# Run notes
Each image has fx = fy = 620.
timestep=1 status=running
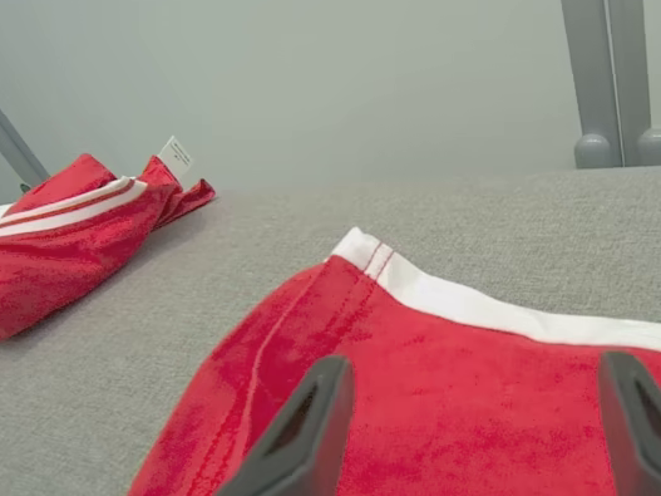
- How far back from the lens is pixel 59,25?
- Maybe 97.0 cm.
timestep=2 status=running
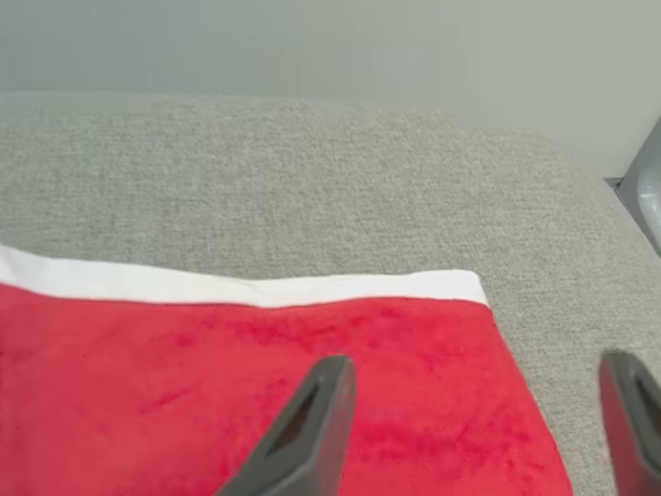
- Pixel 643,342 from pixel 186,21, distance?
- Straight line: 44.7 cm.
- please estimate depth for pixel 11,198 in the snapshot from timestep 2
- 22.2 cm.
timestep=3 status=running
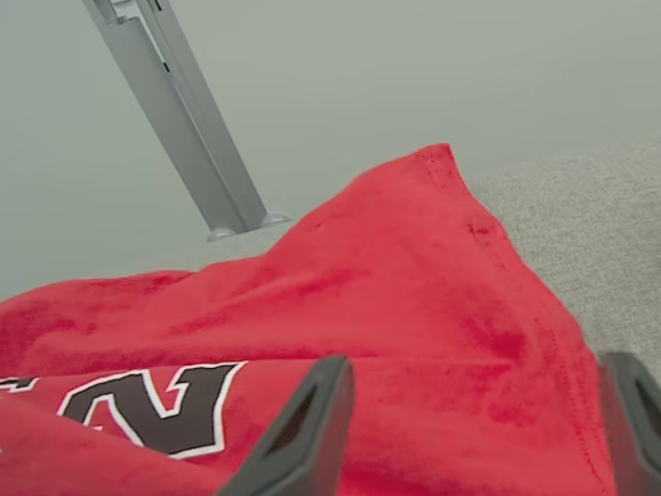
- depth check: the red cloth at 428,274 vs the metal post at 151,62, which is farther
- The metal post is farther.
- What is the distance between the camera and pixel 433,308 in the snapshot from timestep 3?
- Roughly 25.7 cm from the viewpoint.
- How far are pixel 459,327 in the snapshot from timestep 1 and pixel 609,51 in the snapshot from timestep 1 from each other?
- Looks like 49.0 cm.
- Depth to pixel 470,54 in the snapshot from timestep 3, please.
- About 63.1 cm.
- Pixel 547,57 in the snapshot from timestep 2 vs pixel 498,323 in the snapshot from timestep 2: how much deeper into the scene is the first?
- Looks like 40.7 cm.
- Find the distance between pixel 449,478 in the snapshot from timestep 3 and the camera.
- I'd estimate 17.5 cm.
